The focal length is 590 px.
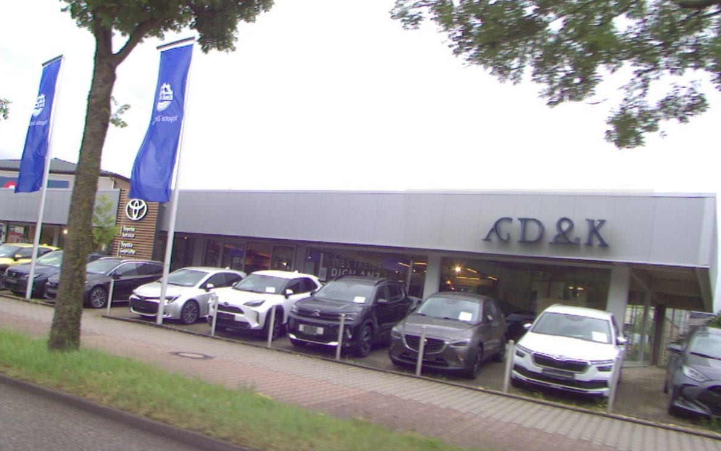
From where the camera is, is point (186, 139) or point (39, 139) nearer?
point (186, 139)

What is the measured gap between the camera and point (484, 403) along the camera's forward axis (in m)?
9.42

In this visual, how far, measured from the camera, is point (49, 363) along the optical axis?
255 inches

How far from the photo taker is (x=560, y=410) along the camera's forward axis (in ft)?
32.0

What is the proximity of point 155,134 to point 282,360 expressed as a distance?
721cm

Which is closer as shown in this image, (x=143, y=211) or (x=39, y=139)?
(x=39, y=139)

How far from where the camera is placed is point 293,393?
790cm

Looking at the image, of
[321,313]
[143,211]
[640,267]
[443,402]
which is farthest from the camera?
[143,211]

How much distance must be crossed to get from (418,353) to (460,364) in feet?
2.61

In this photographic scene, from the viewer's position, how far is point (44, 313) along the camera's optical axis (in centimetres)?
1380

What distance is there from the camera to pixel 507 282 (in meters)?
25.8

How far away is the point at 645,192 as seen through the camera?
14.5 m

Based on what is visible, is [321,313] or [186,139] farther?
[186,139]

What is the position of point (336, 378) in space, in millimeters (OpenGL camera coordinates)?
(-415, -2448, -9774)

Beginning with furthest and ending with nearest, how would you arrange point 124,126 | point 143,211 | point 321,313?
1. point 143,211
2. point 321,313
3. point 124,126

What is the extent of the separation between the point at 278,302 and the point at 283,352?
2.17 meters

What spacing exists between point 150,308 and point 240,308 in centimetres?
287

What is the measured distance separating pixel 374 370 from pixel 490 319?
113 inches

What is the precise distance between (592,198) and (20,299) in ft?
50.3

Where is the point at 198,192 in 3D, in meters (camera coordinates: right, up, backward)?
(-5.94, 1.17, -21.48)

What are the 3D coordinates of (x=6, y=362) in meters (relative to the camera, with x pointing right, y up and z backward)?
(-4.21, -1.55, -6.51)

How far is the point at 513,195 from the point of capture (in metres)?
15.9

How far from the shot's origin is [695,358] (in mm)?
10556
